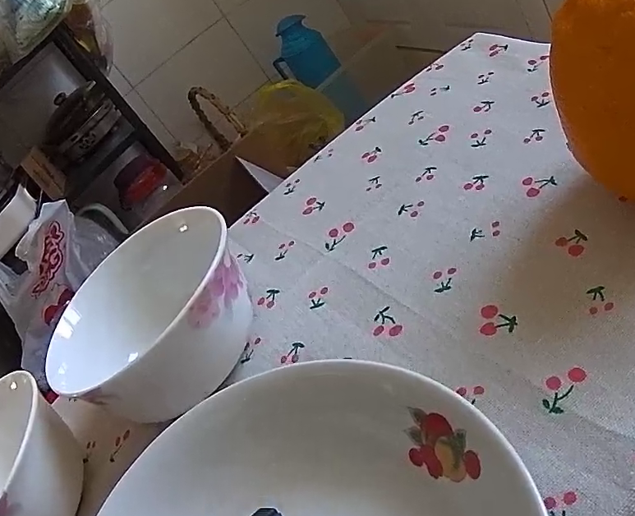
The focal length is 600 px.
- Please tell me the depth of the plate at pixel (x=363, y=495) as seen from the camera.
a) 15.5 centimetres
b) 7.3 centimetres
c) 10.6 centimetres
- a) 15.5 centimetres
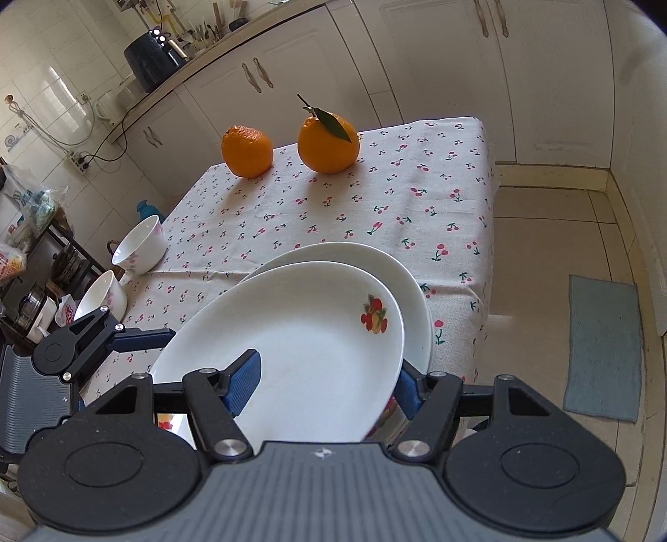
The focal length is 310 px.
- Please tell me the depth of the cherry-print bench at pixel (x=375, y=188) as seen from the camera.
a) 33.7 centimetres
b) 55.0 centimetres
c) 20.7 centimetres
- a) 33.7 centimetres
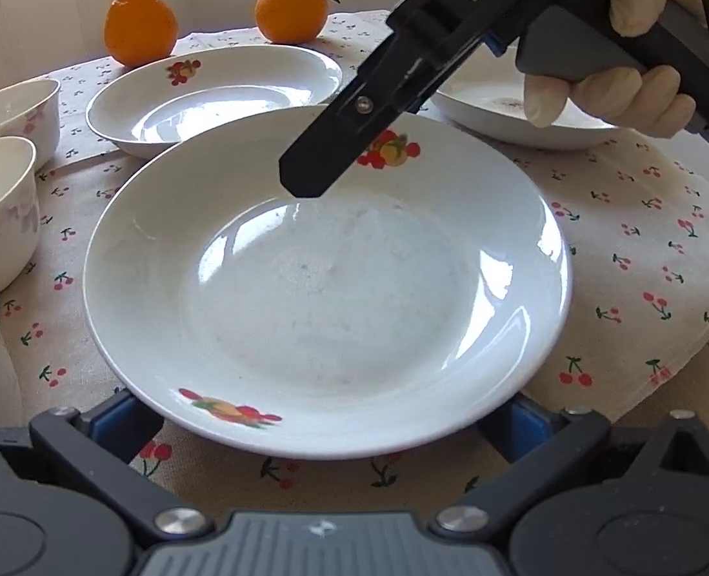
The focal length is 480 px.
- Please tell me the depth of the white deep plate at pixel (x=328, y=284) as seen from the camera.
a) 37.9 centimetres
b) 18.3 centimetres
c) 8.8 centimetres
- b) 18.3 centimetres
